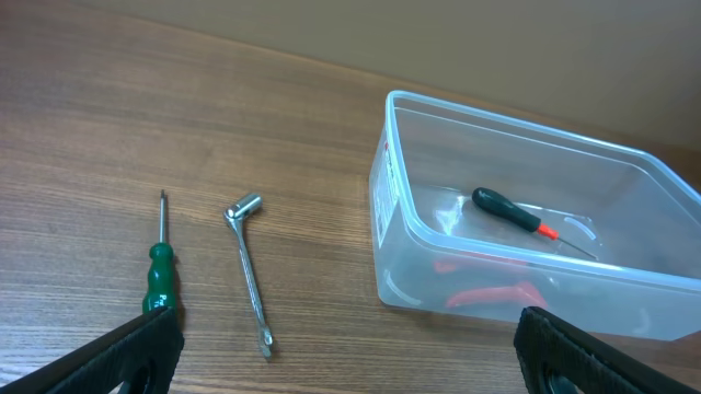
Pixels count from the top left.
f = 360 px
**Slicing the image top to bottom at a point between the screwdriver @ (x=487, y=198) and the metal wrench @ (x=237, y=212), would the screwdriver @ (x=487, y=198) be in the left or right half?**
right

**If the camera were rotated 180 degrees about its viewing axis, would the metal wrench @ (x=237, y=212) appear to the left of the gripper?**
no

